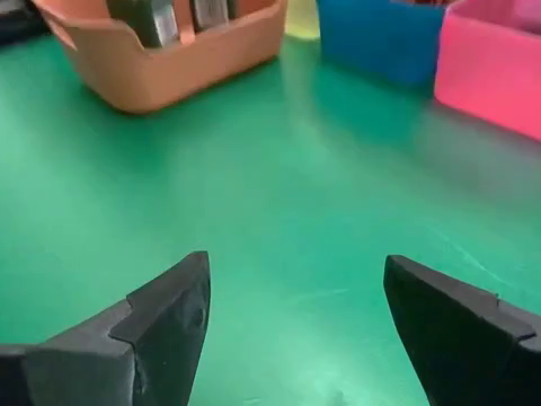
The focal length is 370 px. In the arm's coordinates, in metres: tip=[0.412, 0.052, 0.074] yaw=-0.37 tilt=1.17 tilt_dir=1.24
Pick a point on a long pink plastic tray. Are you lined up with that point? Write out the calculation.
Long pink plastic tray: at (530, 80)
Going straight down, the gripper lands at: (306, 367)
Offset right in the image ≈ 0.158 m
Offset up in the image ≈ 0.163 m
Image right, in the arm's axes = (cos(yaw), sin(yaw)) = (cos(-0.37), sin(-0.37)) = (0.932, -0.362)
Image up, in the arm's axes = (-sin(yaw), cos(yaw)) = (0.362, 0.932)
Move = offset right * image right + offset up * image up = 0.158 * (0.932, -0.362) + 0.163 * (0.362, 0.932) = (0.206, 0.095) m
New position = tip + move = (0.412, 0.052) + (0.206, 0.095) = (0.618, 0.147) m
Distance to move = sqrt(0.206^2 + 0.095^2) = 0.227 m
Lined up (within 0.02 m)? 0.227 >= 0.02, so no
